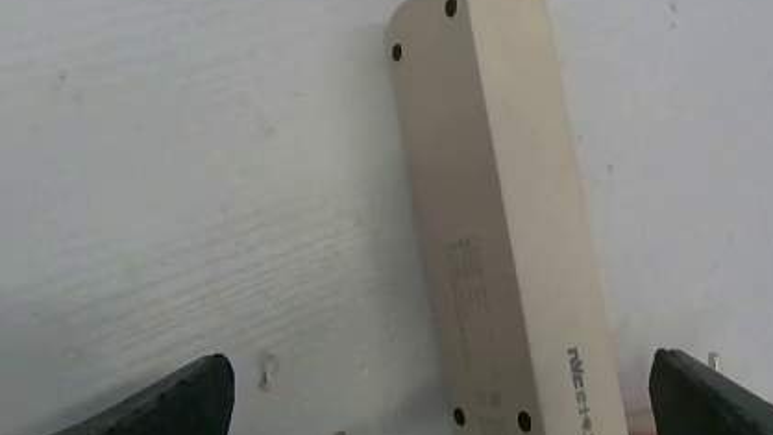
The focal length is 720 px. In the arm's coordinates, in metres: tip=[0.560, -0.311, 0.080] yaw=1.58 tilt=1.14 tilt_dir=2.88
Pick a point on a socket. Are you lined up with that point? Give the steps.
Socket: pixel (518, 350)
Going straight down, the gripper lands at: (339, 376)
Offset right in the picture ≈ 0.033 m
Offset up in the picture ≈ 0.006 m
Picture right, in the arm's axes = (cos(yaw), sin(yaw)) = (cos(1.58), sin(1.58)) = (-0.009, 1.000)
Picture up, in the arm's axes = (-sin(yaw), cos(yaw)) = (-1.000, -0.009)
Move = offset right × picture right + offset up × picture up = 0.033 × (-0.009, 1.000) + 0.006 × (-1.000, -0.009) = (-0.006, 0.033) m
Target = tip + move = (0.560, -0.311) + (-0.006, 0.033) = (0.554, -0.278) m
Length of the move = √((-0.006)² + 0.033²) = 0.034 m
Lined up (within 0.02 m)? 0.034 ≥ 0.02, so no
